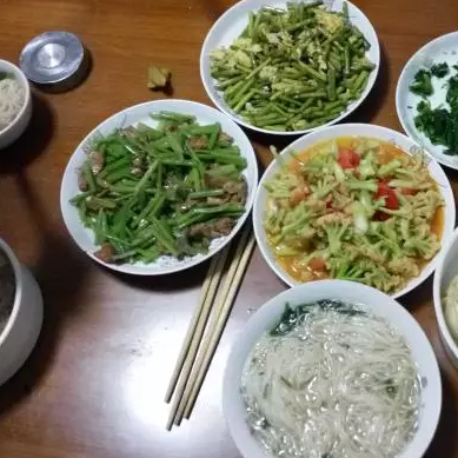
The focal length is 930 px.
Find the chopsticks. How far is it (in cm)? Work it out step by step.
Position in the image: (207, 326)
Edge pixels: (167, 427), (247, 225)
Size in the image = √((247 − 167)² + (427 − 225)²) = 217 px
Real size ≈ 21.9 cm
Depth = focal length × real size / size in the image = 930 × 21.9 / 217 = 93.9 cm
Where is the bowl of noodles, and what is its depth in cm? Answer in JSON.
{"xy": [331, 391], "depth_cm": 87.9}
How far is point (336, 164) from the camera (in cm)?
99.6
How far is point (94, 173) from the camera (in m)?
1.018
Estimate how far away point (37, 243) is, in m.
1.005
